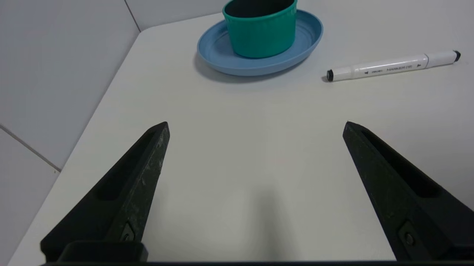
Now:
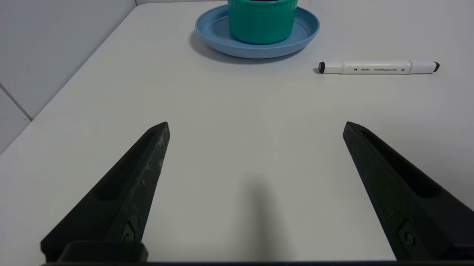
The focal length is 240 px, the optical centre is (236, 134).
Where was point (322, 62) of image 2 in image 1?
[330, 71]
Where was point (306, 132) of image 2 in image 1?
[319, 152]
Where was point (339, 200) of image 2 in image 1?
[359, 227]
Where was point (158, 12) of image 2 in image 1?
[161, 35]
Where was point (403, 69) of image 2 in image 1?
[418, 65]
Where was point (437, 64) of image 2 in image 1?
[457, 53]
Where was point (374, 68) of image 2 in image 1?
[387, 68]
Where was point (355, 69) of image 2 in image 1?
[366, 72]
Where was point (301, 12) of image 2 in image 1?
[303, 15]
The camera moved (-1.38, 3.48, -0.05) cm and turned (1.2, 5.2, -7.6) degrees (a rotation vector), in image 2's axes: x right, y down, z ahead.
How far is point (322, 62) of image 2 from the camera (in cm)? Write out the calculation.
Match in image 1: (330, 71)
Lens distortion: small
Corrected for the turn = (330, 71) rotated by (-1.2, -5.2, 7.6) degrees = (312, 89)
Parallax in y = 89 - 62 = 27 px
Pixels from centre = 89 - 134 = -45 px
Depth = (focal length × move down - pixels from centre × move ahead) / parallax = (240 × 3.48 - (-45) × (-0.05)) / 27 = (835.2 - 2.25) / 27 = 832.95 / 27 = 30.9 cm
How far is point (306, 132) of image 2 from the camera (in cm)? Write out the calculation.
Match in image 1: (319, 152)
Lens distortion: small
Corrected for the turn = (319, 152) rotated by (-1.2, -5.2, 7.6) degrees = (292, 166)
Parallax in y = 166 - 132 = 34 px
Pixels from centre = 166 - 134 = 32 px
Depth = (focal length × move down - pixels from centre × move ahead) / parallax = (240 × 3.48 - 32 × (-0.05)) / 34 = (835.2 - (-1.6)) / 34 = 836.8 / 34 = 24.6 cm
